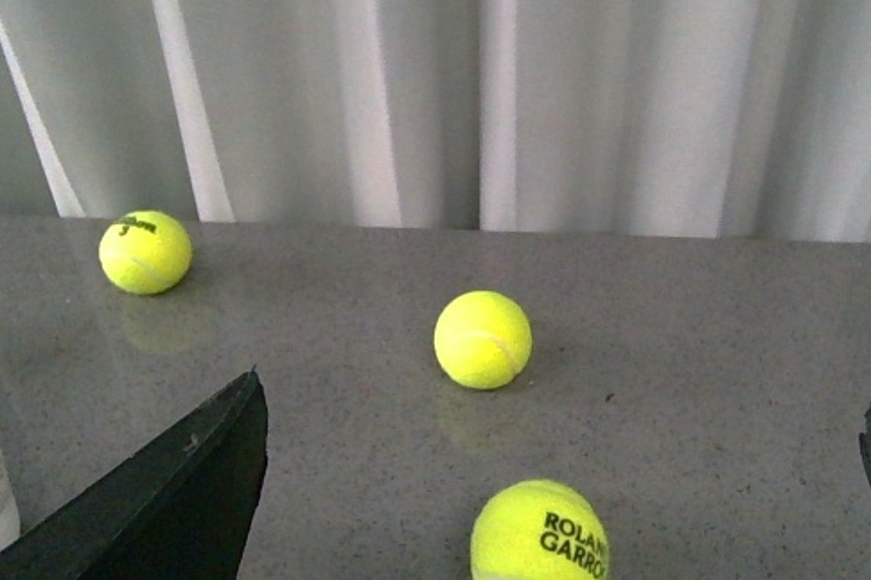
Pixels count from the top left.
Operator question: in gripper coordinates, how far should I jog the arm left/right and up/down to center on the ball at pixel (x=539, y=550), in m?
0.012 metres right, 0.221 metres down

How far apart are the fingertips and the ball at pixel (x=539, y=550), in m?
0.261 metres

